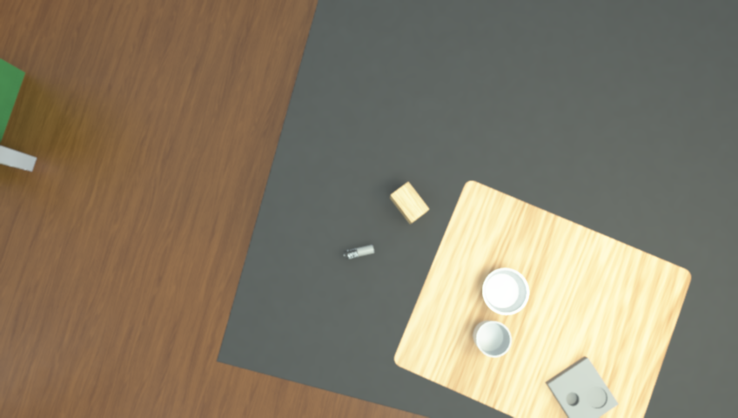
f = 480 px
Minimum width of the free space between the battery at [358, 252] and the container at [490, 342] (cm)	21.1
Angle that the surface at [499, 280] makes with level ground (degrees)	0
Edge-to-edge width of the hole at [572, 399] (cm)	2.2
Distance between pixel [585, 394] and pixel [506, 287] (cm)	20.9
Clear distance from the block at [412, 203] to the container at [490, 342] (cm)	20.2
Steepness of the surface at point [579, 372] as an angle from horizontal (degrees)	0
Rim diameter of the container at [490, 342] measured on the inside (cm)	5.3
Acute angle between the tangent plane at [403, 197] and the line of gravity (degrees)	90
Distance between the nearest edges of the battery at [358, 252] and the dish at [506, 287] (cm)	18.9
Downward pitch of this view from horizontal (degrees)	83
